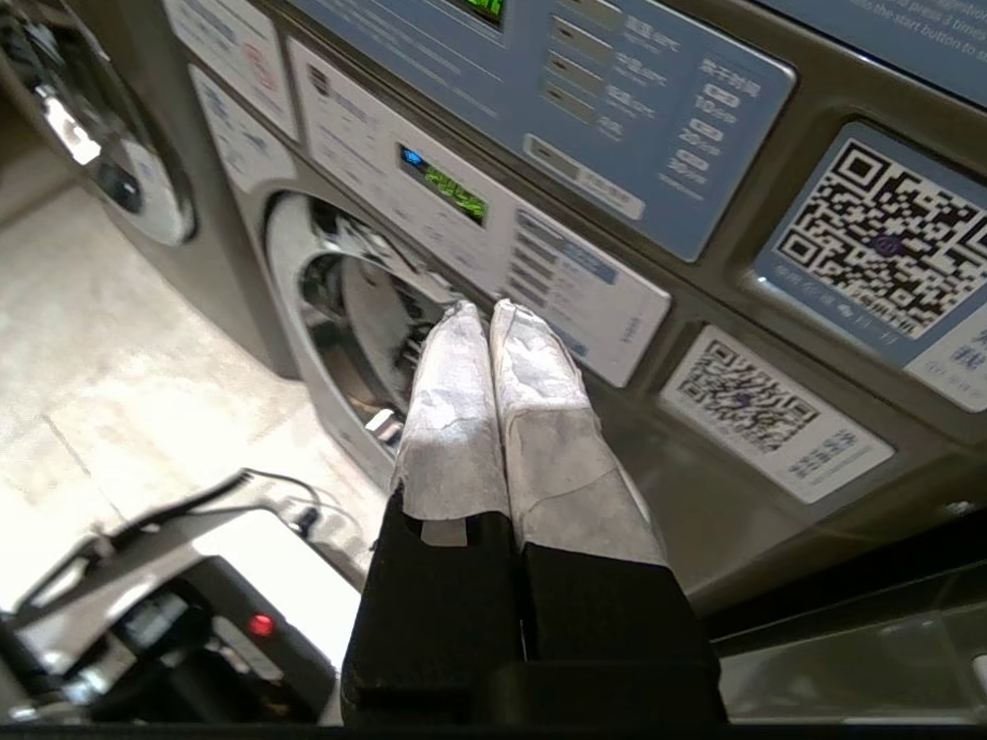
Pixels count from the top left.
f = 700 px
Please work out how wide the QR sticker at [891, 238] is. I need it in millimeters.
64
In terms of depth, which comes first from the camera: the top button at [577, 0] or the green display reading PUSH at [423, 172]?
top button
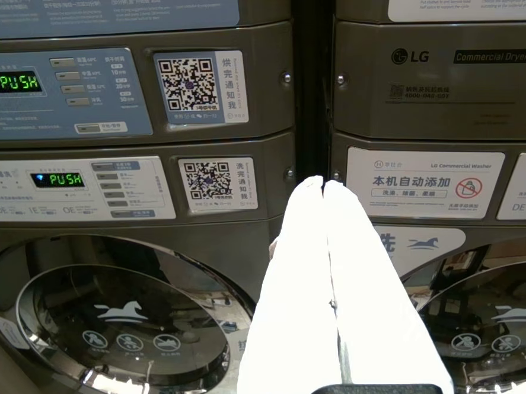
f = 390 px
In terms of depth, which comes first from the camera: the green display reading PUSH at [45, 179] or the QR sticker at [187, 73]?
QR sticker
